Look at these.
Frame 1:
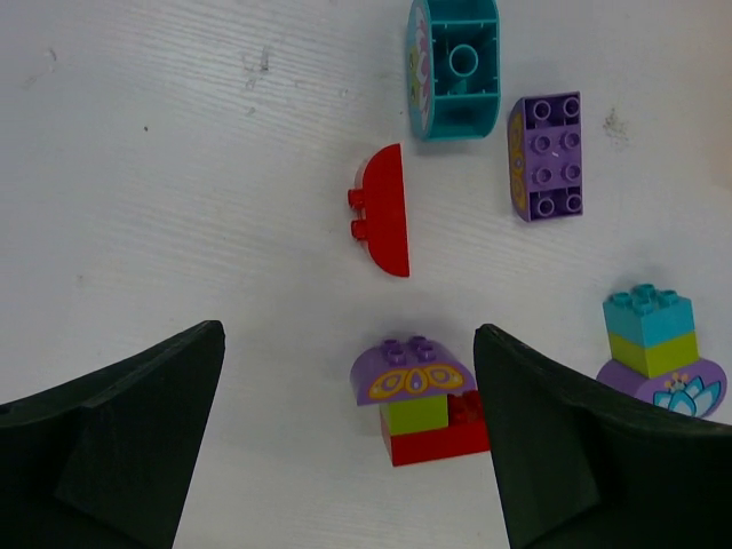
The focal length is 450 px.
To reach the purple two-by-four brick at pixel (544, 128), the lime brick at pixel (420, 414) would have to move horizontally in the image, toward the right.
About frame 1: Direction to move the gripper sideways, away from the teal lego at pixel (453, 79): left.
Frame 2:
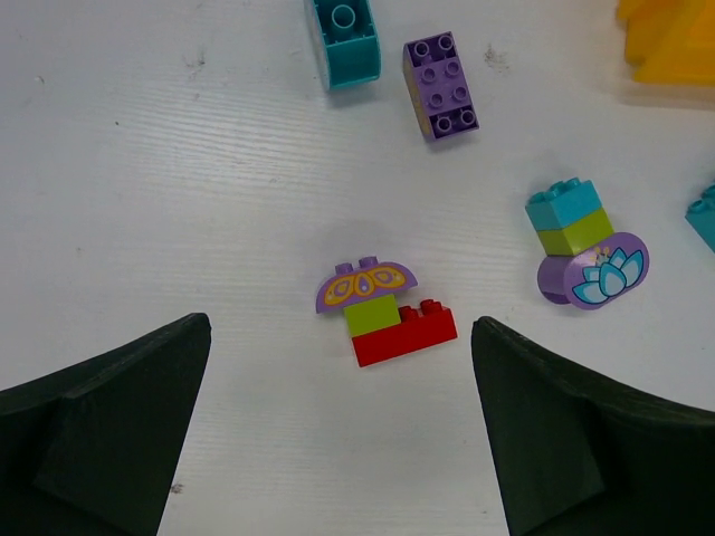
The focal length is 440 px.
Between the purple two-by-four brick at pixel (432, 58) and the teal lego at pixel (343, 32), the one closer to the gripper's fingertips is the teal lego.
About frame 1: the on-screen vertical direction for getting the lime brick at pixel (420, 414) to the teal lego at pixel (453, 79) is up
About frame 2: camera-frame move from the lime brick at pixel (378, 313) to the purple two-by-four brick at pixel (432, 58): 3.6 cm right, 16.1 cm up and 1.7 cm forward
